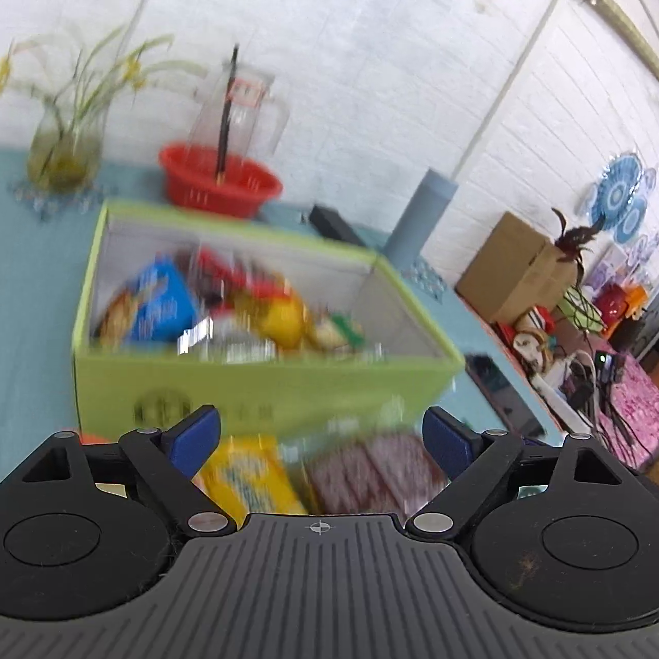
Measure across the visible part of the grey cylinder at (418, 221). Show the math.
True span ~ 5.7 cm
Opposite edges: (403, 212), (432, 229)
Apparent span = sqrt((432 - 403)**2 + (229 - 212)**2) = 34 px
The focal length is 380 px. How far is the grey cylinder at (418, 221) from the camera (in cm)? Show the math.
Depth = focal length * true span / apparent span = 380 * 5.7 / 34 = 63.7 cm
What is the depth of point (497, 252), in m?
0.88
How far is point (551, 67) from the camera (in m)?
0.61
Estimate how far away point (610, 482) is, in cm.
6.4
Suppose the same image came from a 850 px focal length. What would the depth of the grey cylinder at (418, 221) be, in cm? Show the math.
Depth = focal length * true span / apparent span = 850 * 5.7 / 34 = 142.5 cm
